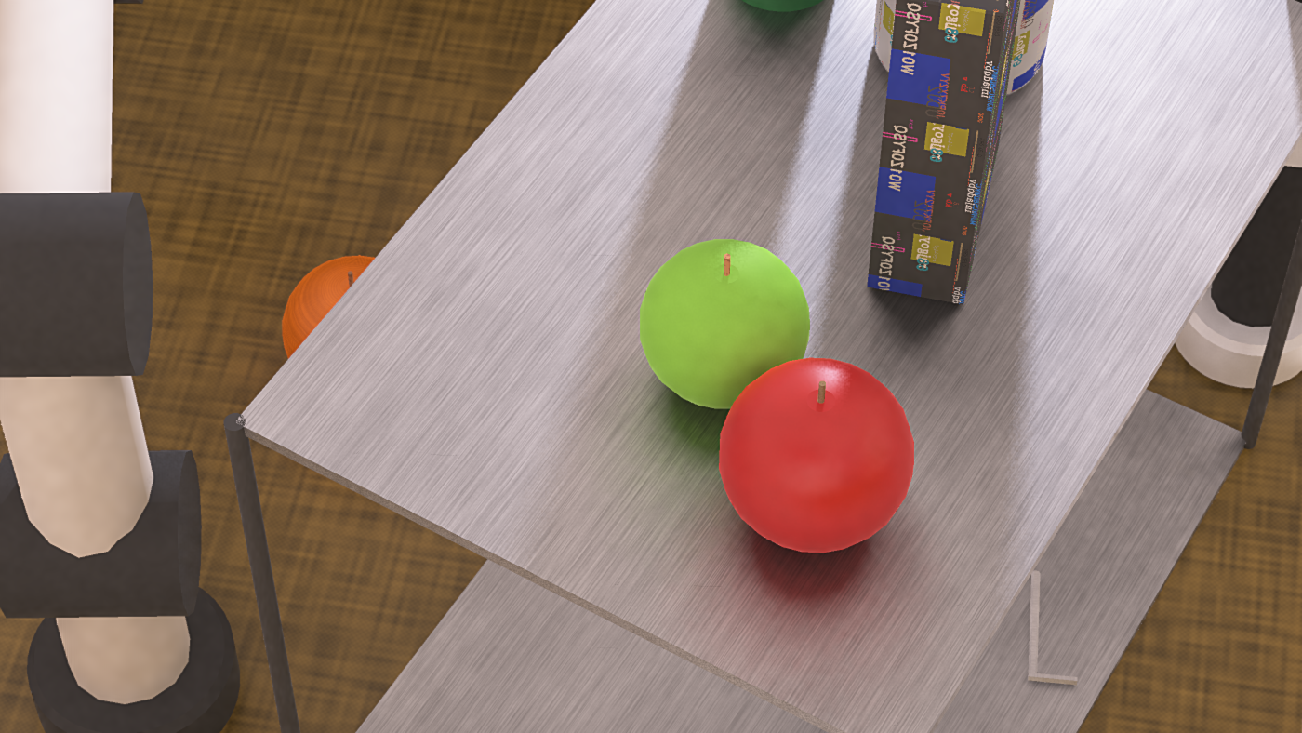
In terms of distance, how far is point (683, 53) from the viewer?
1.236 meters

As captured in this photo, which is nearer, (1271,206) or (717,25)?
(717,25)

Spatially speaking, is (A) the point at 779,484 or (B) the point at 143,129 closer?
(A) the point at 779,484

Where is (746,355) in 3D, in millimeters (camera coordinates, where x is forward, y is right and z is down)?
(1076, 36, -4)

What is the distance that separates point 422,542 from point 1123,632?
35.1 cm

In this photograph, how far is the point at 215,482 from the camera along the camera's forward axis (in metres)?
1.467

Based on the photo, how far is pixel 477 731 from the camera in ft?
4.497

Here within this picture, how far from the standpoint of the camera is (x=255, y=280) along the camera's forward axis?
5.083 feet

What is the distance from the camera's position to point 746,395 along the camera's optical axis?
1053mm

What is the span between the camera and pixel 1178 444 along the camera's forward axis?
147.8 centimetres

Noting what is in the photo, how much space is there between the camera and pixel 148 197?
158.5 cm

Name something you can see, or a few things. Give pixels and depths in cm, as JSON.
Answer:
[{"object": "hex key", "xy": [1034, 639], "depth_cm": 140.0}]

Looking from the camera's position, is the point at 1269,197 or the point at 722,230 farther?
the point at 1269,197

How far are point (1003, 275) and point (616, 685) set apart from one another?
336mm

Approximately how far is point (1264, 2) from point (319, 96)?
0.591m

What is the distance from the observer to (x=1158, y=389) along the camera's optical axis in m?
1.507

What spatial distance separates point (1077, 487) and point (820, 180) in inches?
7.13

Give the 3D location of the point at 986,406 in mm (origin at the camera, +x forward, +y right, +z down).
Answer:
(1120, 131, 16)
